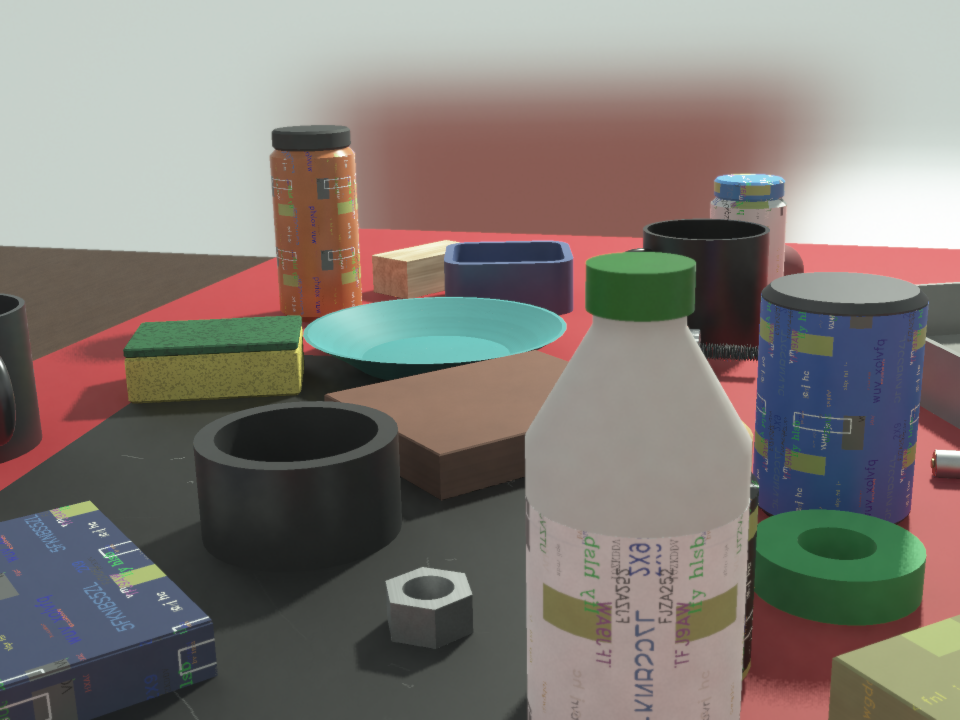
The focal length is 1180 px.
<question>Tell me which of the nut at [429, 615] and the bottle at [636, 513] sits nearer to the lens.</question>
<answer>Depth-wise, of the nut at [429, 615] and the bottle at [636, 513], the nearer is the bottle.</answer>
<question>Tell me the distance between the camera and the plate at [431, 333]. No need to be exact.</question>
<answer>The depth of the plate at [431, 333] is 89 centimetres.</answer>
<question>Give me the depth of the spot at [817, 545]. No need to be exact.</question>
<answer>The scene depth at the spot at [817, 545] is 51 centimetres.</answer>
<question>Is the spot at [420, 678] more remote from the camera than the spot at [684, 402]? Yes or no?</question>
<answer>Yes</answer>
<question>Depth of the spot at [362, 265] from the viewer? No need to be exact.</question>
<answer>From the lens, the spot at [362, 265] is about 117 centimetres away.</answer>
<question>I'd like the distance from the camera to the spot at [685, 399]. No need to be exact.</question>
<answer>The spot at [685, 399] sits 31 centimetres from the camera.</answer>
<question>40 centimetres: is the spot at [700, 366] farther than that from the camera? Yes or no?</question>
<answer>No</answer>
<question>How far is the spot at [4, 561] from where the picture was taken? No need to be exact.</question>
<answer>The camera sees the spot at [4, 561] at a depth of 48 centimetres.</answer>
